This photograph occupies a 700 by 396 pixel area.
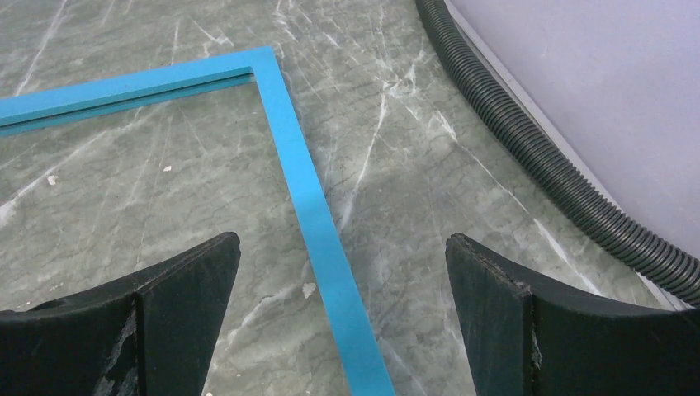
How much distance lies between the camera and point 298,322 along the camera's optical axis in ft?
0.66

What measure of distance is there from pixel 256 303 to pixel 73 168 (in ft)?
0.55

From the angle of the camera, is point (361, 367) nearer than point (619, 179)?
Yes

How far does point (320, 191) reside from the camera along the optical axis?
226mm

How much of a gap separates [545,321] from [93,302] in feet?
0.31

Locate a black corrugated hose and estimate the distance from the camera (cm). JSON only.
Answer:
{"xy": [528, 140], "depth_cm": 24.6}

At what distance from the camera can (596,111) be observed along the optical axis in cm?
27.0

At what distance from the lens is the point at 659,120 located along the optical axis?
23.0cm

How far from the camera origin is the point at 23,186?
0.789 ft

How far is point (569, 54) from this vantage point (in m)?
0.28

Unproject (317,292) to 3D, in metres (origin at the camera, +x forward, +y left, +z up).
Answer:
(0.211, 0.023, -0.057)

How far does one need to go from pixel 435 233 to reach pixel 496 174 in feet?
0.23

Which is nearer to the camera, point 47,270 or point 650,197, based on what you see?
point 47,270

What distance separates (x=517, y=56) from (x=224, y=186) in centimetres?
28.2

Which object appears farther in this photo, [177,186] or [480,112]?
[480,112]

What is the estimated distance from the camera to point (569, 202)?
231mm

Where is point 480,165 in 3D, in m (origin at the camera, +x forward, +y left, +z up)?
(0.262, -0.090, 0.023)

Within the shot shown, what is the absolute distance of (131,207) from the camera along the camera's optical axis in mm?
236
